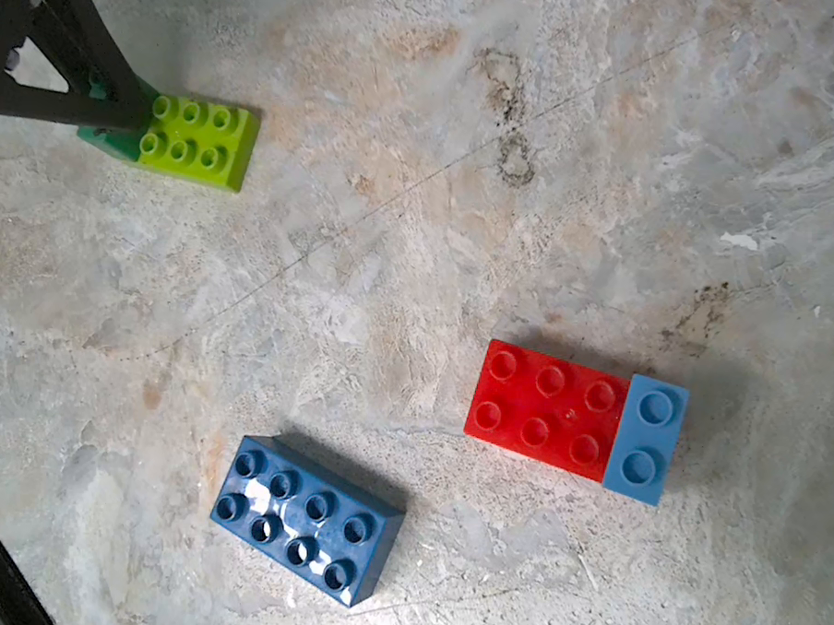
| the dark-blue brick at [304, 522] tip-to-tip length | 2.5 inches |
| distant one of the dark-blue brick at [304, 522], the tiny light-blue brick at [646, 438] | the dark-blue brick |
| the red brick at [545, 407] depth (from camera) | 7.8 inches |
